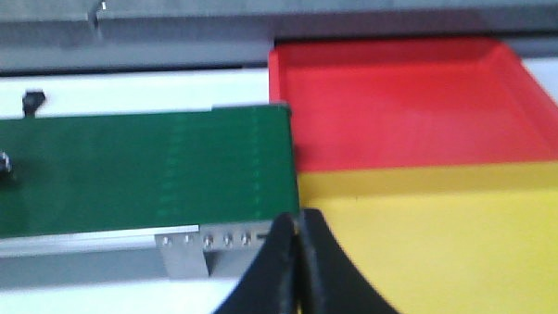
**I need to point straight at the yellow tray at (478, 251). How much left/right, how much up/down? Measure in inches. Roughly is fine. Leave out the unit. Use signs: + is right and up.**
[6, -7]

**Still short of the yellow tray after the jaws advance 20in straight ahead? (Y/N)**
N.

